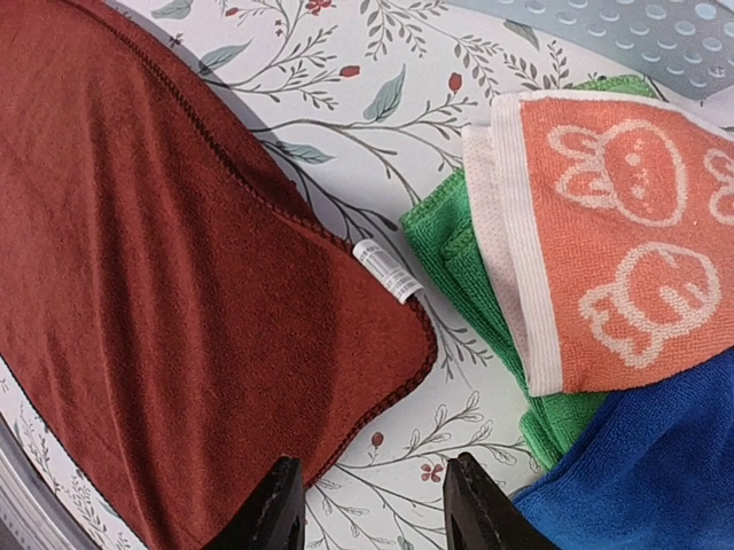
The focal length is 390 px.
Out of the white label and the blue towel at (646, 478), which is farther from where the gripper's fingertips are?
blue towel
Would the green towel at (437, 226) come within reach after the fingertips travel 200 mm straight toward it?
yes
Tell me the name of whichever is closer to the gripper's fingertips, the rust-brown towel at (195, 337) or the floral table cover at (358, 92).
rust-brown towel
